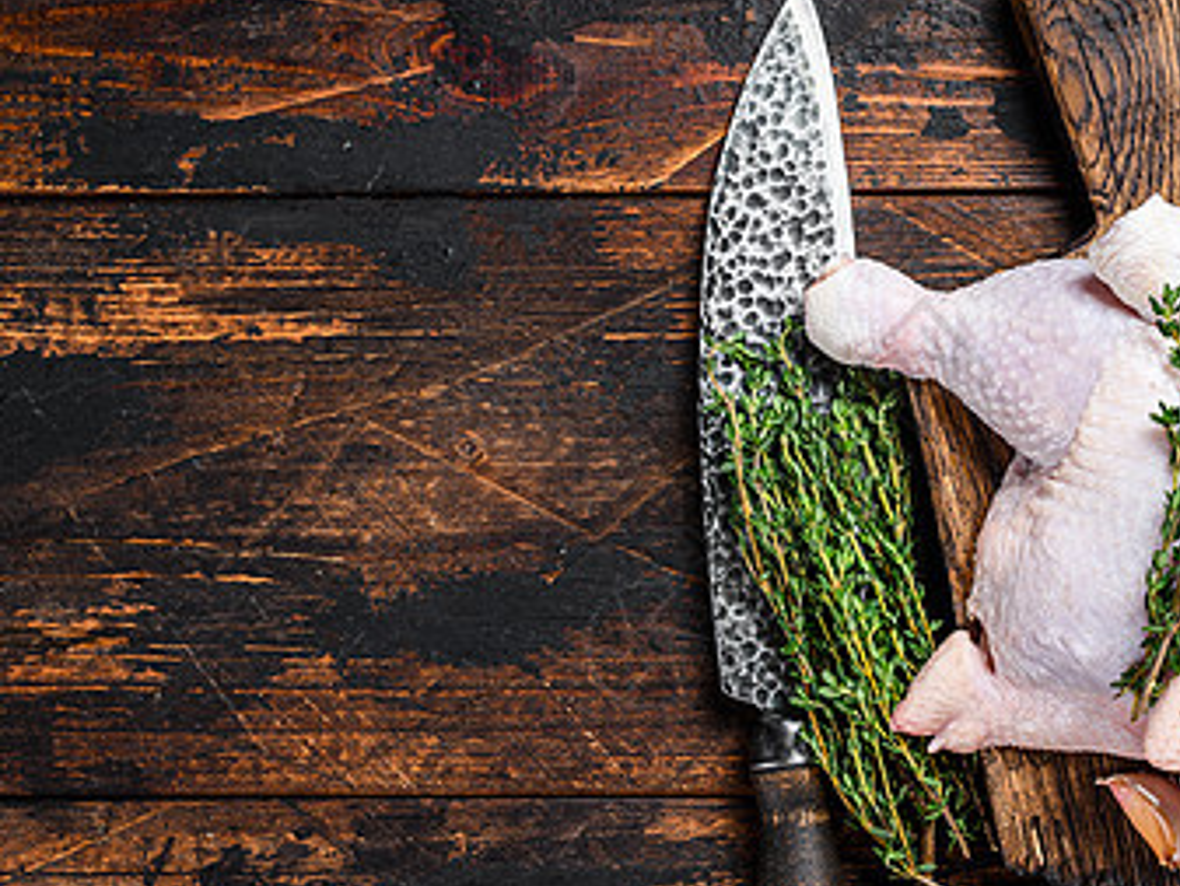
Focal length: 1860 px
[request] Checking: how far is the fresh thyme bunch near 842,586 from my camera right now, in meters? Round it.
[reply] Around 0.55 m.
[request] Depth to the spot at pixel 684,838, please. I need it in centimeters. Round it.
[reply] Around 61 cm.
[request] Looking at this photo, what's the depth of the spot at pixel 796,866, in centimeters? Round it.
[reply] Around 57 cm.
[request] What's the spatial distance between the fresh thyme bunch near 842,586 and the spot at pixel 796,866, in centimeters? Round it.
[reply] Around 9 cm.
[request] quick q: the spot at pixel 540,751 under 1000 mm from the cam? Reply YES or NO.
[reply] YES.
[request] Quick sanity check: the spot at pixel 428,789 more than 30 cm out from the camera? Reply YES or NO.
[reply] YES.
